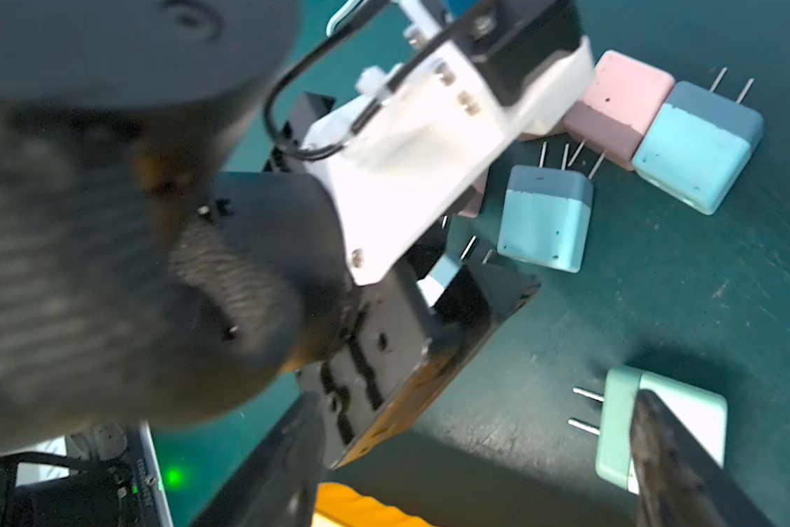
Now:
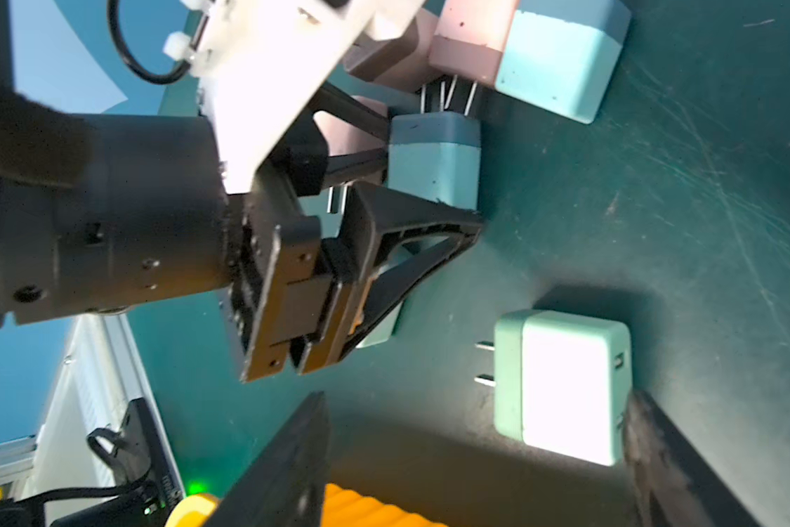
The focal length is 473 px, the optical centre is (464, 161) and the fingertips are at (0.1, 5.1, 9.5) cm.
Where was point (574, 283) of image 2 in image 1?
[672, 351]
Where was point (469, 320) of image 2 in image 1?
[556, 364]
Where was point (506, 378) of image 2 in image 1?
[613, 429]
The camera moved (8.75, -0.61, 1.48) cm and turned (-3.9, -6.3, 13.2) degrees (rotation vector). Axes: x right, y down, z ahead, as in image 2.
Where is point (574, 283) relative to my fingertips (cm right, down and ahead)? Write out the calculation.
Same point in image 1: (672, 351)
Lens distortion: small
Corrected for the turn = (672, 351) rotated by (3.9, 6.3, -13.2) degrees = (768, 265)
Parallax in x = 768 - 574 = 194 px
Pixels from centre = 768 - 464 = 304 px
Depth = (focal length × move right - pixels from centre × move ahead) / parallax = (473 × 8.75 - 304 × 1.48) / 194 = (4138.75 - 449.92) / 194 = 3688.83 / 194 = 19.0 cm
Right of the camera ≈ 4.4 cm
Down from the camera ≈ 4.6 cm
Offset = (right, down, depth) - fingertips = (4.4, 4.6, 19.0) - (0.1, 5.1, 9.5) = (4.3, -0.5, 9.5) cm
Would the fingertips close on that exact spot? no
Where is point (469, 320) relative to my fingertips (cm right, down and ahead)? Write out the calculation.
Same point in image 1: (556, 364)
Lens distortion: small
Corrected for the turn = (556, 364) rotated by (3.9, 6.3, -13.2) degrees = (649, 301)
Parallax in x = 649 - 469 = 180 px
Pixels from centre = 649 - 464 = 185 px
Depth = (focal length × move right - pixels from centre × move ahead) / parallax = (473 × 8.75 - 185 × 1.48) / 180 = (4138.75 - 273.8) / 180 = 3864.95 / 180 = 21.5 cm
Right of the camera ≈ 0.2 cm
Down from the camera ≈ 6.7 cm
Offset = (right, down, depth) - fingertips = (0.2, 6.7, 21.5) - (0.1, 5.1, 9.5) = (0.1, 1.6, 12.0) cm
Would the fingertips close on that exact spot? no
